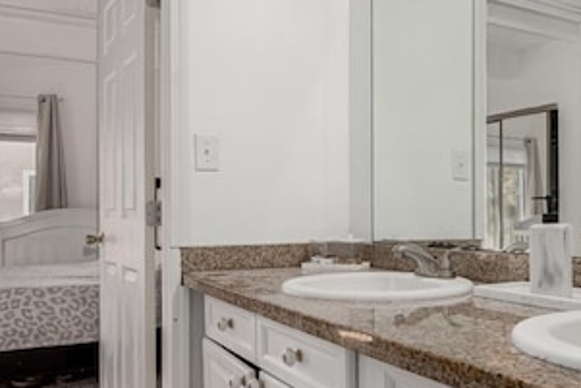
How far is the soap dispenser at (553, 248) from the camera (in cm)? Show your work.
Endpoints: (554, 210), (554, 297)
Physical size: about 18.0 cm
Size in the image = 297 - 210 = 87 px
Focal length: about 610 px
Depth = focal length * physical size / size in the image = 610 * 18.0 / 87 = 126.2 cm
